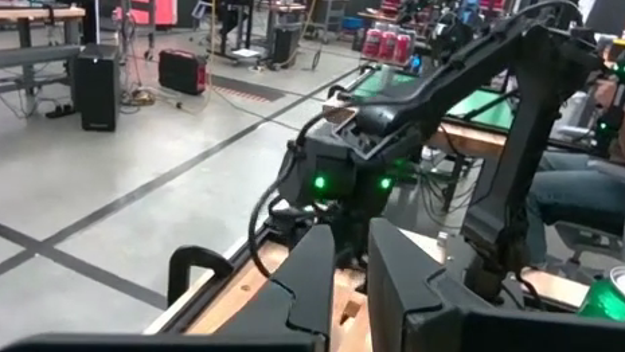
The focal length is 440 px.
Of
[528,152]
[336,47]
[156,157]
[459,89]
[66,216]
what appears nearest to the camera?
[459,89]

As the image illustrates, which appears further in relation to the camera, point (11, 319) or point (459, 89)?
point (11, 319)

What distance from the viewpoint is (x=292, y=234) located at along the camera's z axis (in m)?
0.567

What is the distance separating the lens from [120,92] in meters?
3.674

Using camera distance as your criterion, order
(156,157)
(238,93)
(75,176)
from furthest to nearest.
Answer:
(238,93) → (156,157) → (75,176)

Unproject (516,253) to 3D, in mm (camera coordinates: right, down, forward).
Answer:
(301, 114, 656)

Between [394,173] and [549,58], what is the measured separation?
238 mm

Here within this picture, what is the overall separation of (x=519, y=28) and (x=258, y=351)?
1.838 ft

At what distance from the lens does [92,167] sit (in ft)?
8.807

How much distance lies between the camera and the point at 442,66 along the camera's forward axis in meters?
0.512

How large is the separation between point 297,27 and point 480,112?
14.155 ft

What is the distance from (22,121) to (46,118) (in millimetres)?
170

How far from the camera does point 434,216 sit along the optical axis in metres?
2.645

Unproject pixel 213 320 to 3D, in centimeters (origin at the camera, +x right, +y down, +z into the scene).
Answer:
(-13.2, 19.2, 57.4)

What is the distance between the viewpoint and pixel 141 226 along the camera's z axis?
2214mm

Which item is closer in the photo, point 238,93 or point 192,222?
point 192,222

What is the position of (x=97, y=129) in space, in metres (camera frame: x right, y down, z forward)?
(-1.638, -0.353, 3.230)

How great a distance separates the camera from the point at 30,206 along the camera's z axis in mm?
2201

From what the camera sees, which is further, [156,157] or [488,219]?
[156,157]

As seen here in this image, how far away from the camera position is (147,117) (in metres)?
3.583

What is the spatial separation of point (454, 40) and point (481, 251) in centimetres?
125.7

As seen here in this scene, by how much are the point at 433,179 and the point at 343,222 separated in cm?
238.4

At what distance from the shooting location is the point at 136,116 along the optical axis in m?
3.574
